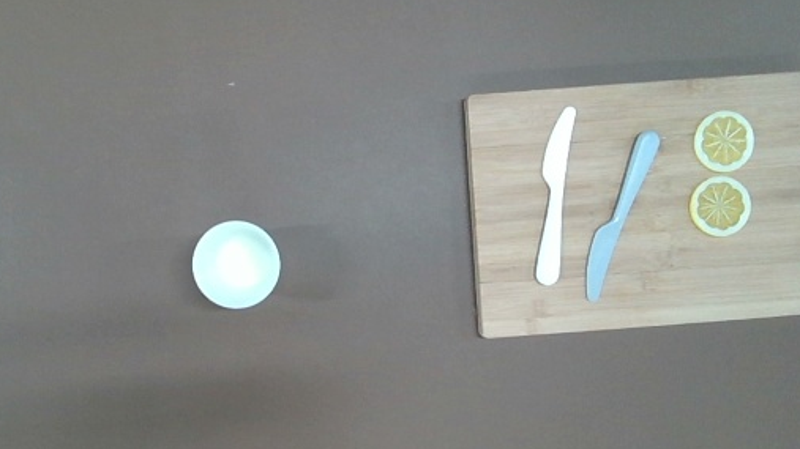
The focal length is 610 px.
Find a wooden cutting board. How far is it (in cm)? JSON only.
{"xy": [672, 273], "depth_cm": 59.3}
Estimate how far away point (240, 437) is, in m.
0.619
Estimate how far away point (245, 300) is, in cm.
53.9
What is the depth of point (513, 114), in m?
0.589
